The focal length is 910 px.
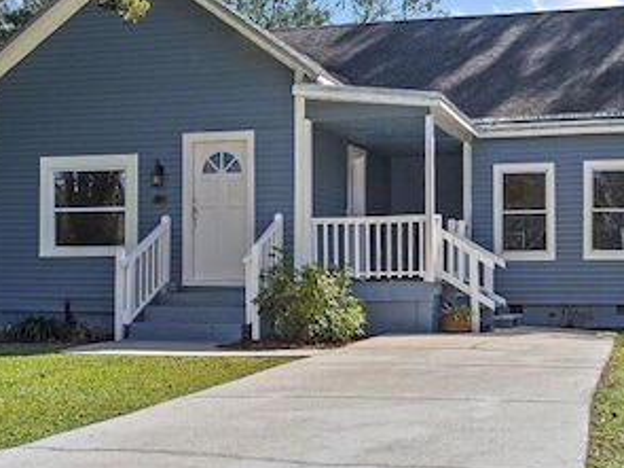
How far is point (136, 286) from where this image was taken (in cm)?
1314

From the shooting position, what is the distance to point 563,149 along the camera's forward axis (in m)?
13.9

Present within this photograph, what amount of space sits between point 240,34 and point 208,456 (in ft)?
30.2

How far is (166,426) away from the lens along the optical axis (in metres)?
6.18

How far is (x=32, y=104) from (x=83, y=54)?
1.16 metres

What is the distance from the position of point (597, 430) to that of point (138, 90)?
1020 cm

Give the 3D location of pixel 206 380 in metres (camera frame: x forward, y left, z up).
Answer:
(8.36, 0.95, -1.33)

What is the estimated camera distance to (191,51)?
13.8 meters

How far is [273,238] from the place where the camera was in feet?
42.1

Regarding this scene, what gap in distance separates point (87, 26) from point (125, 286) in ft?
14.0

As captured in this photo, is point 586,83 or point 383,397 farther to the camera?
point 586,83

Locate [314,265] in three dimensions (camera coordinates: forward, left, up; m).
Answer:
(11.89, -0.04, -0.42)

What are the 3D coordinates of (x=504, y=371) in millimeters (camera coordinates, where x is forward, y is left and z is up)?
(8343, -1797, -1283)

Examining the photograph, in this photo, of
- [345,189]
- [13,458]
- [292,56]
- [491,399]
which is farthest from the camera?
[345,189]

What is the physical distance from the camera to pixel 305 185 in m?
13.1

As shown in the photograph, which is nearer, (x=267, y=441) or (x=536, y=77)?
(x=267, y=441)

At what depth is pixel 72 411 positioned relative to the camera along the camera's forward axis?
686 centimetres

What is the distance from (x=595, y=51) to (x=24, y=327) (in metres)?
10.4

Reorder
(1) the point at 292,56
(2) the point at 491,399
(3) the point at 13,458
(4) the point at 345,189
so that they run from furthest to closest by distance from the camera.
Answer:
1. (4) the point at 345,189
2. (1) the point at 292,56
3. (2) the point at 491,399
4. (3) the point at 13,458

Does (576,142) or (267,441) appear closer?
(267,441)

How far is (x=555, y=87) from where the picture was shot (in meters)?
14.8

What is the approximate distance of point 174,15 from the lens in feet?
45.7

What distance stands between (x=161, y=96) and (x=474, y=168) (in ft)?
16.2
